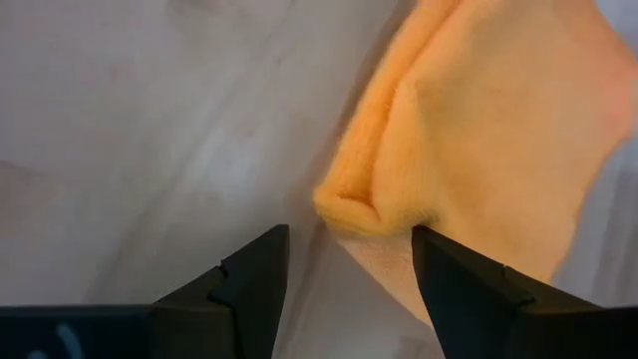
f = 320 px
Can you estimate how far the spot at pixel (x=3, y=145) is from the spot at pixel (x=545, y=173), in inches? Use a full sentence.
The 3D distance between the spot at pixel (x=545, y=173) and the spot at pixel (x=3, y=145) comes to 8.8 inches.

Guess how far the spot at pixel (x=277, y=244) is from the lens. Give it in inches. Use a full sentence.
The z-distance from the camera to the spot at pixel (x=277, y=244) is 3.5 inches.

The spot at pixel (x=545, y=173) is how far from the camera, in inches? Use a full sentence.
The estimated depth of the spot at pixel (x=545, y=173) from the camera is 7.0 inches.

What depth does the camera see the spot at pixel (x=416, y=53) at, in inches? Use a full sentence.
The image puts the spot at pixel (x=416, y=53) at a depth of 4.8 inches.

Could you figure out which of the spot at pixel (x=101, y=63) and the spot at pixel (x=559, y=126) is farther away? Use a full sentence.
Comparing the spot at pixel (x=559, y=126) and the spot at pixel (x=101, y=63), the more distant object is the spot at pixel (x=559, y=126).

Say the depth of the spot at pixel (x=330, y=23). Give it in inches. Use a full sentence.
The scene depth at the spot at pixel (x=330, y=23) is 4.4 inches.

